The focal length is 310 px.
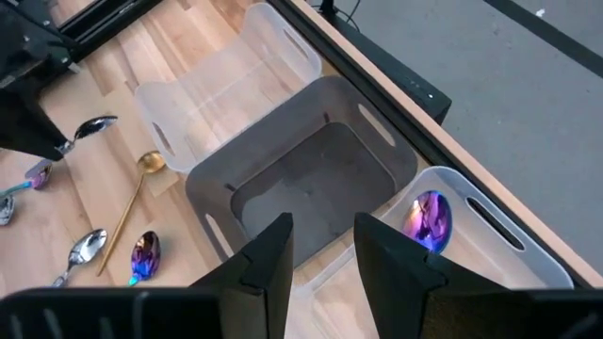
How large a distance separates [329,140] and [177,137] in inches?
8.34

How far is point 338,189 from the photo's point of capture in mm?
354

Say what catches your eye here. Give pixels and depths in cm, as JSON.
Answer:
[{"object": "dark bin", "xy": [311, 179], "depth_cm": 36.4}]

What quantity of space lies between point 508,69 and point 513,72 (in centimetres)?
2.4

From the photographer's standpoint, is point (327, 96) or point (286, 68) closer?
point (327, 96)

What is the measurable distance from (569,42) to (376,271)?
1631 millimetres

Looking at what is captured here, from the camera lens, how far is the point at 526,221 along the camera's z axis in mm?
292

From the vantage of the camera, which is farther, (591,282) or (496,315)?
(591,282)

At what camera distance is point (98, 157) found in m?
0.441

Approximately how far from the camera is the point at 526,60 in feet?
3.992

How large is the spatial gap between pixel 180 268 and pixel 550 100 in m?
1.403

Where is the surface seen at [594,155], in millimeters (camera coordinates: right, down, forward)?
(1032, -52, 1062)

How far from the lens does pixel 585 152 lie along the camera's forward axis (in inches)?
42.19

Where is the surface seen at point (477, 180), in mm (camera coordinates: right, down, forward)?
(181, 10, 309)

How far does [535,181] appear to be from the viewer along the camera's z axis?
42.19 inches

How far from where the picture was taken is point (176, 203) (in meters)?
0.392

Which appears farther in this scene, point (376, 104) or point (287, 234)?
point (376, 104)

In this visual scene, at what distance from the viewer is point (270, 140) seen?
346 millimetres
